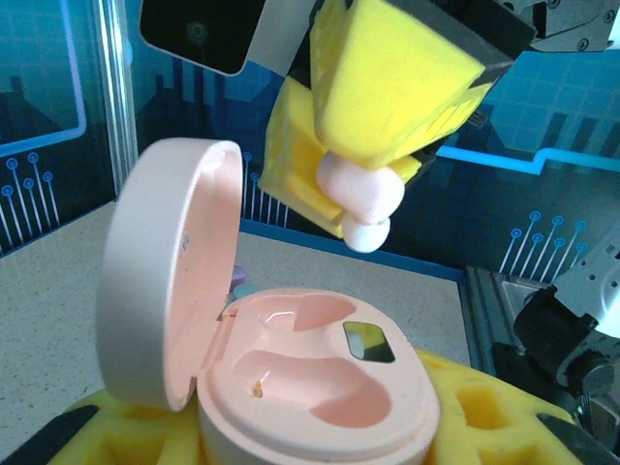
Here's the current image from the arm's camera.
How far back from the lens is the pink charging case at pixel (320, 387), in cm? 6.4
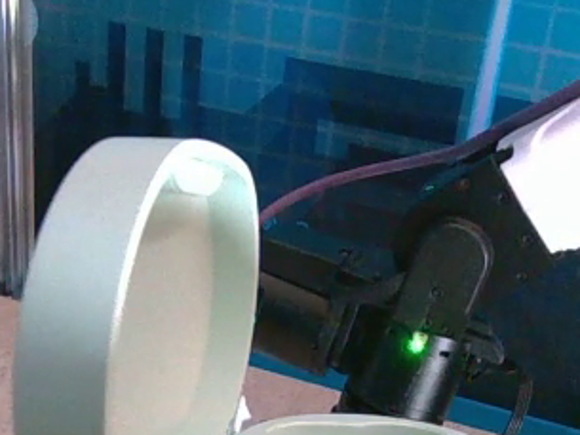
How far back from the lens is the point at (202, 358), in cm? 10.2
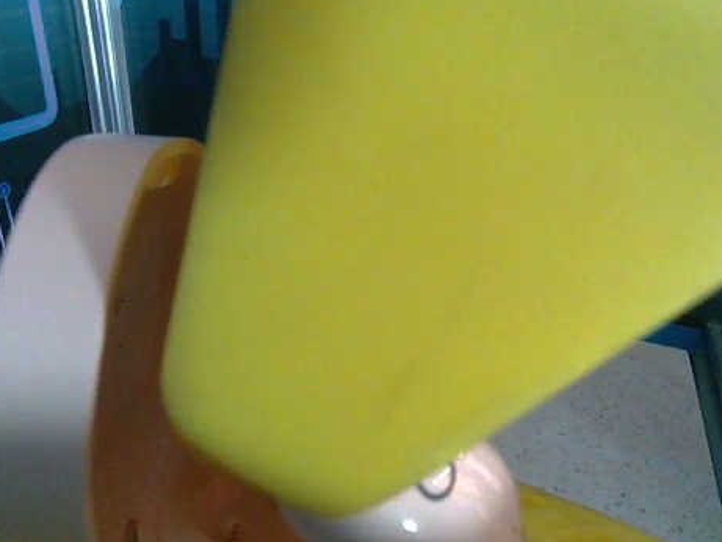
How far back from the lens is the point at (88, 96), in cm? 74.8
